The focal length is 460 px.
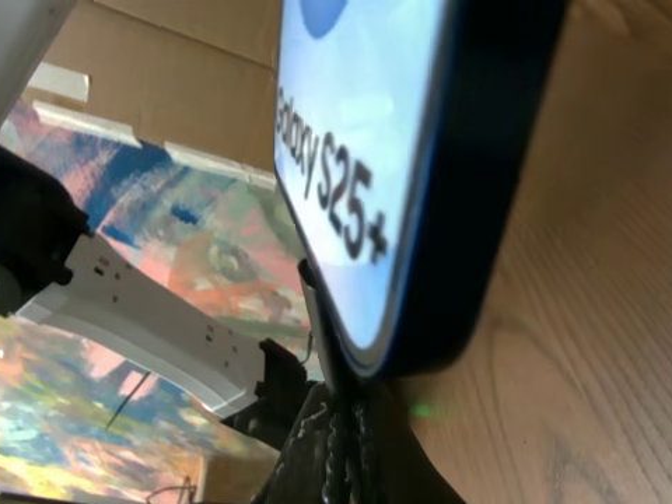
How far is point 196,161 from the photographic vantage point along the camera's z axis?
89.9 centimetres

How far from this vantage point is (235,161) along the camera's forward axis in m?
0.91

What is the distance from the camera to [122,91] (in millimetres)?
811

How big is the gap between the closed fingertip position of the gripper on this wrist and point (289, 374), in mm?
355

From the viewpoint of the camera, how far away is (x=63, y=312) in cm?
30.4

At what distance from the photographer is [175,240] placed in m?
1.02

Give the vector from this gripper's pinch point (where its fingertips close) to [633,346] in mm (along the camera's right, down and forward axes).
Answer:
(167, 19, 158)

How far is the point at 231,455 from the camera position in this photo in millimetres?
1557

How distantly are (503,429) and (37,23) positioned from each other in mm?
372

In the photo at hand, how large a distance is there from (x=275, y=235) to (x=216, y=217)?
0.447 ft

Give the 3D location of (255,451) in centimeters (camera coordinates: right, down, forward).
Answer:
(-27.7, 68.5, 155.9)

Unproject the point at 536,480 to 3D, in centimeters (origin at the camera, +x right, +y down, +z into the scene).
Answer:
(12.9, 14.7, 29.0)

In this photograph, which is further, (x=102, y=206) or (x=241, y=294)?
(x=241, y=294)

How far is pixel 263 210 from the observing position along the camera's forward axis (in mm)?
993

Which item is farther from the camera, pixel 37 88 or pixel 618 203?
pixel 37 88

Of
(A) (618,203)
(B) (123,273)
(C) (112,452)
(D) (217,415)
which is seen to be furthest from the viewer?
(C) (112,452)

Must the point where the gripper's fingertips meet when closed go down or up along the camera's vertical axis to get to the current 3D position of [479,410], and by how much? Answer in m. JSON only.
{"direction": "down", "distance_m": 0.091}

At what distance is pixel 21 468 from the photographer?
1486mm

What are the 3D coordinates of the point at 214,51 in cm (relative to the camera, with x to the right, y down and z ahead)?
(-21.0, -34.8, 78.1)

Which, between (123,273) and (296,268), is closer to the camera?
(123,273)

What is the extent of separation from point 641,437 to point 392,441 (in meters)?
0.24

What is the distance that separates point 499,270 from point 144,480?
1673mm

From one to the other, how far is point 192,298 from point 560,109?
0.97m

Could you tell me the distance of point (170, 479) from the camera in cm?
161.8

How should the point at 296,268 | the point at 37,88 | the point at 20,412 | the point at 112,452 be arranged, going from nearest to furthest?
the point at 37,88, the point at 296,268, the point at 20,412, the point at 112,452

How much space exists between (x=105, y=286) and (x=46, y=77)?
0.66 m

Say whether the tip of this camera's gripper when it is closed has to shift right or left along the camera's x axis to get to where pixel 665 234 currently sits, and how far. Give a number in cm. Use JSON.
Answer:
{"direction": "right", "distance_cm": 18.4}
